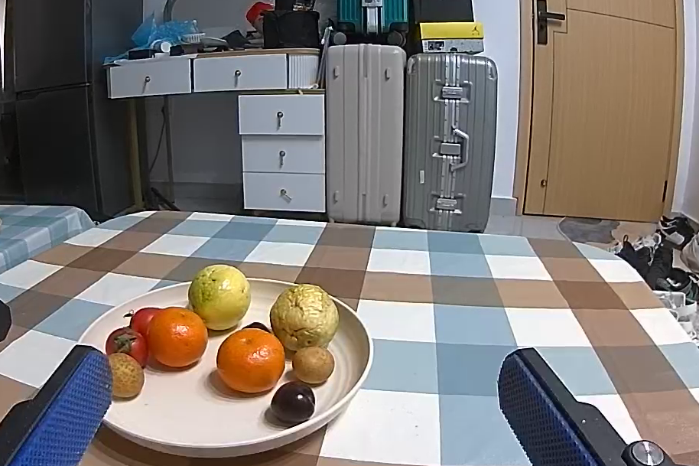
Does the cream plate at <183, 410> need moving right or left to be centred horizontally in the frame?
right
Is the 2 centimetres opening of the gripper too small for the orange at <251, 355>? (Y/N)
Y
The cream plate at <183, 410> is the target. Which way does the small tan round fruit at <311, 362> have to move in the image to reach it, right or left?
left
